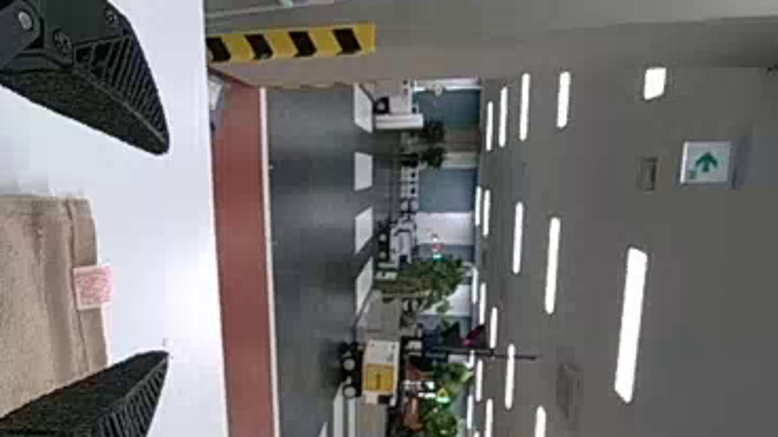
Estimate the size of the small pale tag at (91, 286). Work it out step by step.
Real span ≈ 2.6 cm
Edge pixels: (91, 267), (91, 309)
Span in pixels = 309 - 267 = 42 px
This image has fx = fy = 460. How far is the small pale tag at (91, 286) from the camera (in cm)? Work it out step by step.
Depth = focal length · real span / span in pixels = 460 · 2.6 / 42 = 28.5 cm
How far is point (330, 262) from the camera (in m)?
5.05
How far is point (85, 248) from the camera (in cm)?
28.1
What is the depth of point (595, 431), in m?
4.46
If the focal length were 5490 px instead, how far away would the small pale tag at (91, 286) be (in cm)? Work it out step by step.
Depth = focal length · real span / span in pixels = 5490 · 2.6 / 42 = 339.9 cm
